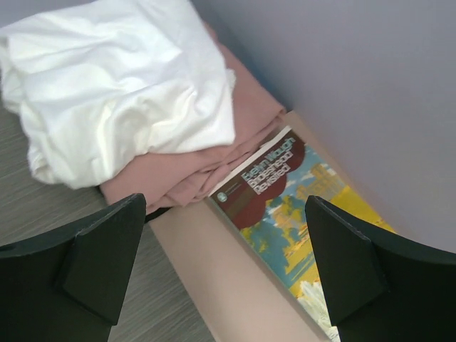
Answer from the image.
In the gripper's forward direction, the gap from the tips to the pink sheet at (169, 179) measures 8.3 cm.
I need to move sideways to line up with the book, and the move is 3.8 cm right.
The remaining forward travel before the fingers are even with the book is 9.2 cm.
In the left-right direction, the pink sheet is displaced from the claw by 5.4 cm left.
